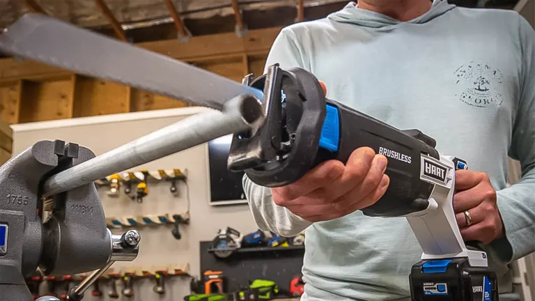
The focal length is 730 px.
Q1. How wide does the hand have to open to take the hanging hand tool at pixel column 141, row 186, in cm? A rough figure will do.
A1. 5cm.

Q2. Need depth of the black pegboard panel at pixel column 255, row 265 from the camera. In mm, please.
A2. 3275mm.

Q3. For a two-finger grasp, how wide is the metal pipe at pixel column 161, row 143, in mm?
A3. 26mm.

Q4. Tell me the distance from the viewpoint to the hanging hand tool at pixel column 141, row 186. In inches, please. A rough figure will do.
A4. 136in.

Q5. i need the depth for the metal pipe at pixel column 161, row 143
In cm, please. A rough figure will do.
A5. 72cm.

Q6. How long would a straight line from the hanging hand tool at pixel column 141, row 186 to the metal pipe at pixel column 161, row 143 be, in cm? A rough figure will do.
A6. 279cm.

